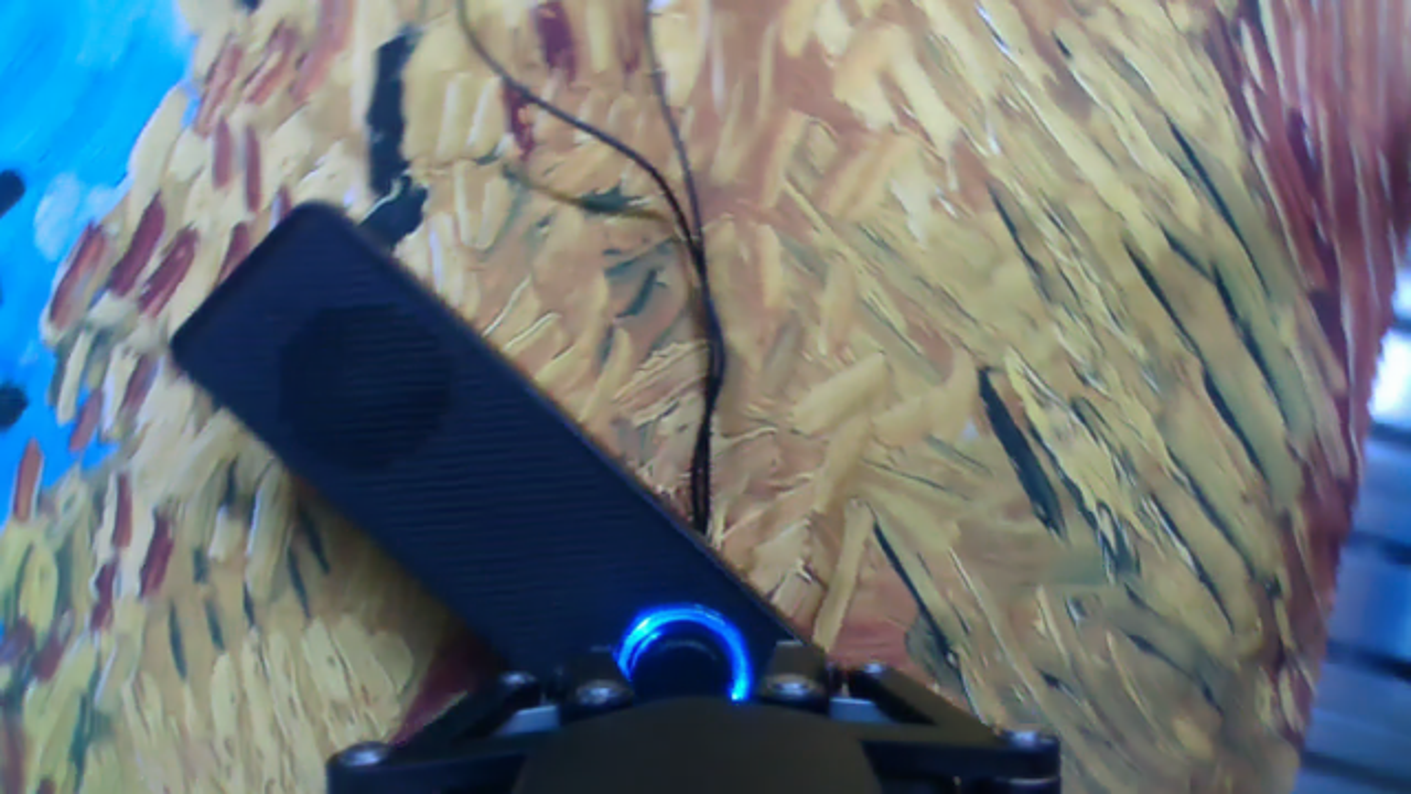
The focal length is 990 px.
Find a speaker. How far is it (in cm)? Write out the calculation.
Location: (389, 406)
Endpoints: (239, 269), (661, 651)
Span in the image = √((661 − 239)² + (651 − 269)²) = 569 px
True span ≈ 14.7 cm
Depth = focal length × true span / span in the image = 990 × 14.7 / 569 = 25.6 cm
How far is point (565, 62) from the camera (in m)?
0.324
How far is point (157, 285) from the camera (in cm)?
30.6
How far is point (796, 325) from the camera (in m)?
0.333
